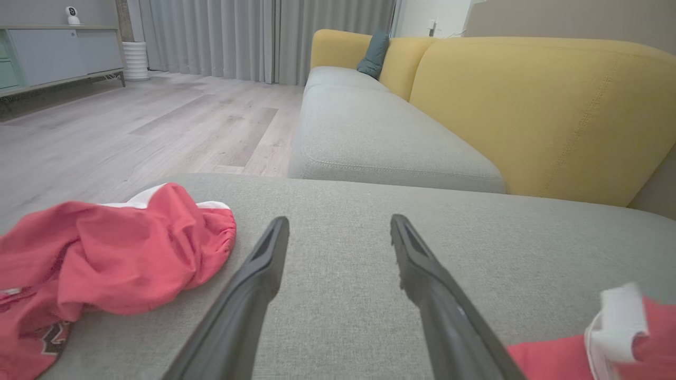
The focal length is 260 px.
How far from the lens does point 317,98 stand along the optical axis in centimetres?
112.1

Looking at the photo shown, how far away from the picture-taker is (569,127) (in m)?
0.562

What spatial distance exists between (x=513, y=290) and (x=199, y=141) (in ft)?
5.291

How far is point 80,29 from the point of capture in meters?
1.800

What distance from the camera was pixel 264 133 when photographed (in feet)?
5.625

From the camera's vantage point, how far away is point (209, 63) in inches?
130.47

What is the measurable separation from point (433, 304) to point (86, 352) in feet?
0.799

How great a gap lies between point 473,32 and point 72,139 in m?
2.337

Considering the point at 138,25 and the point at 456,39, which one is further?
the point at 138,25

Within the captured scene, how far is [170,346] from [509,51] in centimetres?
105.2

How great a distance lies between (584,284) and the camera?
273 millimetres

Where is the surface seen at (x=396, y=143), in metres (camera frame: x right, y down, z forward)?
(0.155, -0.153, 0.682)

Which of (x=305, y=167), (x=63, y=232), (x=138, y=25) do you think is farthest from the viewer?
(x=138, y=25)

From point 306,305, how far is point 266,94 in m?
2.959

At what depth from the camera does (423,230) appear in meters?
0.327

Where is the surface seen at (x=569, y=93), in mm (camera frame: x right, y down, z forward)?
(524, -245, 560)

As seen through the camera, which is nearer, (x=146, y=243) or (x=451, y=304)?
(x=451, y=304)

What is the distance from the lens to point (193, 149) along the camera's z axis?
1.369m

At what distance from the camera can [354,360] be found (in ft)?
0.617

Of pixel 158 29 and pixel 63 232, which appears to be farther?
pixel 158 29

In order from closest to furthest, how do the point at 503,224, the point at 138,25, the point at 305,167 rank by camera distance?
the point at 503,224 → the point at 305,167 → the point at 138,25

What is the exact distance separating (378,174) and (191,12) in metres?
3.786

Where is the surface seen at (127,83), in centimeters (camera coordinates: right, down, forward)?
(-212.1, -118.7, 249.3)
